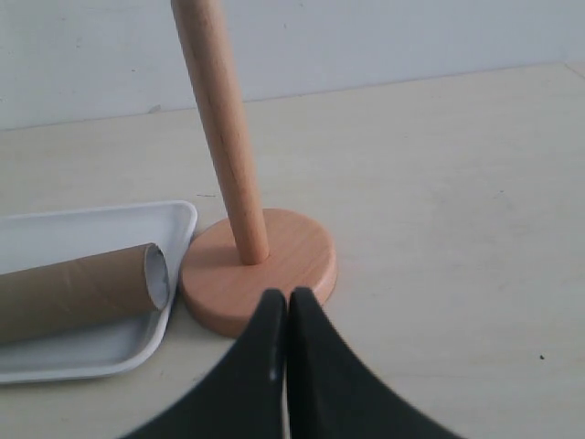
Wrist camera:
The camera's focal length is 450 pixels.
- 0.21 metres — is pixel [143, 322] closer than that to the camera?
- no
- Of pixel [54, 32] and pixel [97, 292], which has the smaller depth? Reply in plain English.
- Weighing pixel [54, 32] against pixel [97, 292] for camera distance, the nearer is pixel [97, 292].
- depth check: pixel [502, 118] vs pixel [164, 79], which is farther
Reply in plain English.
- In terms of distance to the camera, between pixel [502, 118] and pixel [164, 79] the larger belongs to pixel [164, 79].
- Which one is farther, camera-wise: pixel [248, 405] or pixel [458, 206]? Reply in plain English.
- For pixel [248, 405] versus pixel [458, 206], the deeper object is pixel [458, 206].
